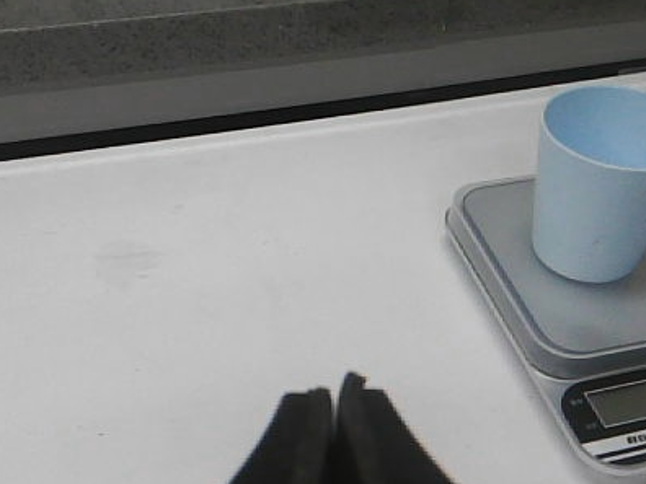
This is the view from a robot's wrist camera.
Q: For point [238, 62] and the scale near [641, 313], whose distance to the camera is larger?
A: point [238, 62]
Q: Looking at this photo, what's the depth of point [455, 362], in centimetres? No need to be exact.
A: around 43 centimetres
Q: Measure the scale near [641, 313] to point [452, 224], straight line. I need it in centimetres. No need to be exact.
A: around 12 centimetres
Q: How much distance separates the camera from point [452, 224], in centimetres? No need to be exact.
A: around 49 centimetres
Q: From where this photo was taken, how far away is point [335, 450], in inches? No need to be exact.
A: around 5 inches
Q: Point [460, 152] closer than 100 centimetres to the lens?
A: yes
